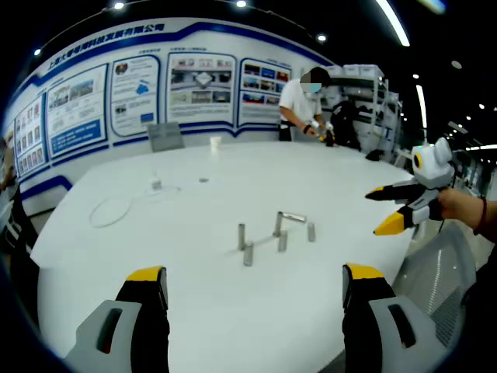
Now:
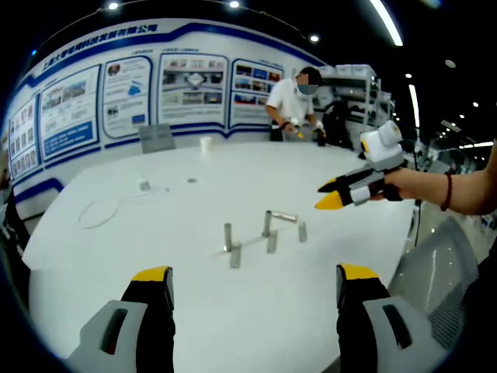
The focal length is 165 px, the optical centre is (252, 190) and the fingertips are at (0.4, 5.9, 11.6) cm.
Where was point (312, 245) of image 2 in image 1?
[320, 245]
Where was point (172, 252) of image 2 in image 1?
[184, 251]
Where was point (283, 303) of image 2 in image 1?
[291, 300]
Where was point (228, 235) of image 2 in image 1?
[242, 234]
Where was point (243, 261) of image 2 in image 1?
[255, 260]
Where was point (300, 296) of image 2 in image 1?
[308, 294]
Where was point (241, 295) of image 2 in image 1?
[252, 292]
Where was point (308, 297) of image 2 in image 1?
[316, 295]
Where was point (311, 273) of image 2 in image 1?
[319, 272]
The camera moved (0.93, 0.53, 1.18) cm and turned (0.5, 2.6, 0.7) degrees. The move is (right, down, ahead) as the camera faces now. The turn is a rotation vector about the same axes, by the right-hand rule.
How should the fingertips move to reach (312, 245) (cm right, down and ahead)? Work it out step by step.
In image 1: (320, 245)
Lens distortion: small
With the camera's turn undone = (320, 245) rotated by (-0.5, -2.6, -0.7) degrees = (312, 245)
Shift in x = 312 - 312 = 0 px, too small to triangulate
Depth by eye ≈ 30.4 cm
Right of the camera ≈ 12.2 cm
Down from the camera ≈ 11.2 cm
From the fingertips = (right, down, depth) - fingertips = (12.2, 11.2, 30.4) - (0.4, 5.9, 11.6) = (11.8, 5.3, 18.8) cm
If I closed now, would that point be between the fingertips? no
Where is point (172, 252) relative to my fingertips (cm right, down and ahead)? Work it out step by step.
In image 1: (184, 251)
Lens distortion: too large to triangulate
Depth by eye ≈ 26.2 cm
Right of the camera ≈ -14.5 cm
Down from the camera ≈ 11.5 cm
From the fingertips = (right, down, depth) - fingertips = (-14.5, 11.5, 26.2) - (0.4, 5.9, 11.6) = (-14.9, 5.6, 14.6) cm
If I closed now, would that point be between the fingertips? no
